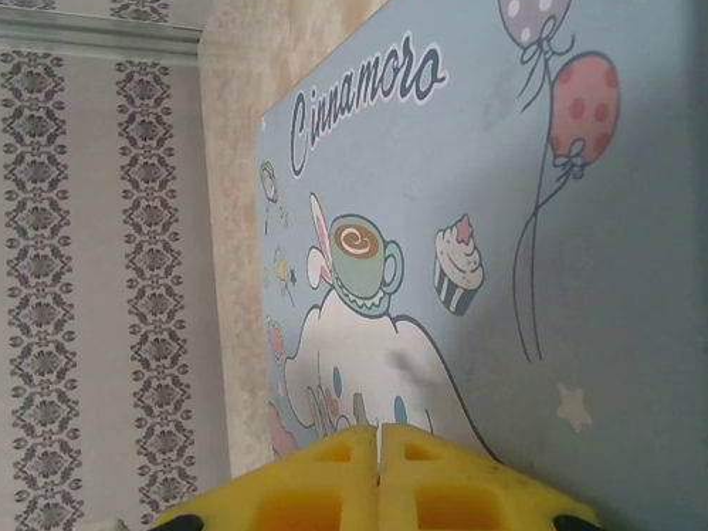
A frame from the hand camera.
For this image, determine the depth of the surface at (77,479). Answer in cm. 69.4 cm
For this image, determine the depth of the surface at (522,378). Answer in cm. 8.1 cm
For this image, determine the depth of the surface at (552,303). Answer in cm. 7.4 cm
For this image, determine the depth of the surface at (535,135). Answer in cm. 7.5 cm
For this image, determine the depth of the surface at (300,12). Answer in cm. 37.3 cm
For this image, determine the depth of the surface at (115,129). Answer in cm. 75.7 cm
